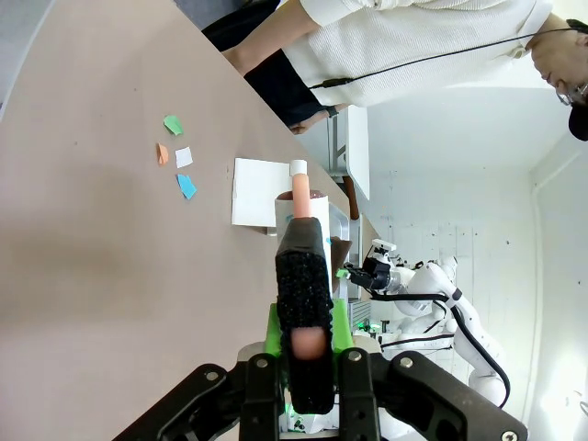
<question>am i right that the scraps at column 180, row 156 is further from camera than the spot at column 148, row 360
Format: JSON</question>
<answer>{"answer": true}</answer>
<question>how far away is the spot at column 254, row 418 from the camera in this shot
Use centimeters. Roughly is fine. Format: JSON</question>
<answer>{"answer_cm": 8}</answer>
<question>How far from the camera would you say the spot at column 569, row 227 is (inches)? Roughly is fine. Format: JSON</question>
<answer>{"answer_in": 108}</answer>
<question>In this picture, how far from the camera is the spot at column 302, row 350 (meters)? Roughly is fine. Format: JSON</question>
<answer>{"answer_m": 0.11}</answer>
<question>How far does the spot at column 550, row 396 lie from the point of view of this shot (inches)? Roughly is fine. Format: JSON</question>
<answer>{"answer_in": 103}</answer>
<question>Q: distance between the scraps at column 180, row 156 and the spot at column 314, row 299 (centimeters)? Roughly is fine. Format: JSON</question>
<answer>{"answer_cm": 32}</answer>
